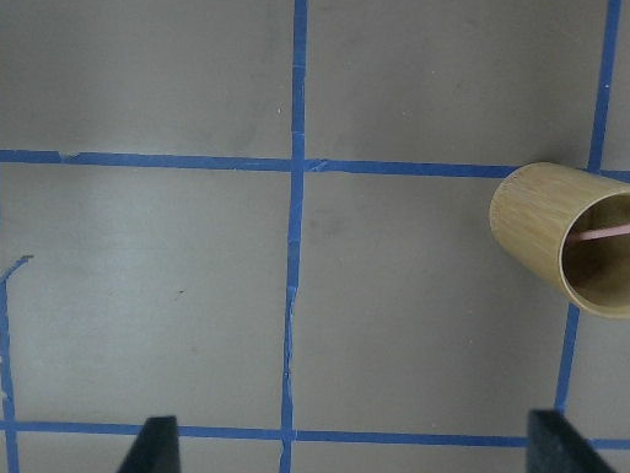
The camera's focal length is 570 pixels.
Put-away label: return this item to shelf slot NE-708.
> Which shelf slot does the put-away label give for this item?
NE-708
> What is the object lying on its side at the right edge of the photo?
A tan cylindrical cup or holder
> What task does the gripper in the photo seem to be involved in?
Possibly reaching for a tipped-over container
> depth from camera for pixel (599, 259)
418 mm
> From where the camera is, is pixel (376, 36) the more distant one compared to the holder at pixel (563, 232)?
yes
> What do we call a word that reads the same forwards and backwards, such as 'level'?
A word that reads the same in both directions is called a palindrome.
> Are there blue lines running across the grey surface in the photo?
Yes
